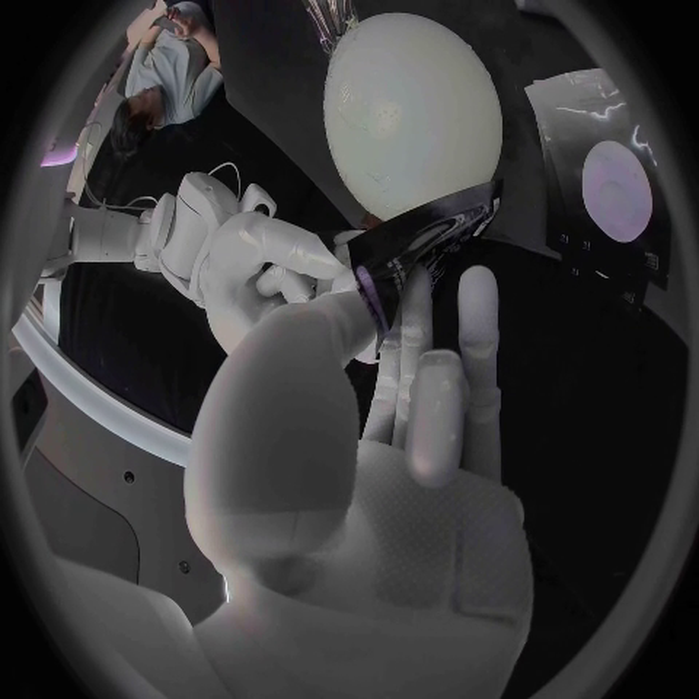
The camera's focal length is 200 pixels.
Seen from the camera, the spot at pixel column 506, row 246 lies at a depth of 24.6 centimeters.
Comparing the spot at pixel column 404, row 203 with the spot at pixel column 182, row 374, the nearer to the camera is the spot at pixel column 404, row 203.
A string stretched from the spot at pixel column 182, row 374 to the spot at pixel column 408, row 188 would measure 150.6 centimeters.
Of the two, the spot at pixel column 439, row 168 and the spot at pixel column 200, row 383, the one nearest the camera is the spot at pixel column 439, row 168.
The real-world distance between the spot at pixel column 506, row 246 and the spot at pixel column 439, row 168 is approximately 24.1 centimeters.
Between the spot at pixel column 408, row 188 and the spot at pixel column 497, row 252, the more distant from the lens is the spot at pixel column 497, row 252.
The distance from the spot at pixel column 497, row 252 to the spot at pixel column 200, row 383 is 158.2 centimeters.
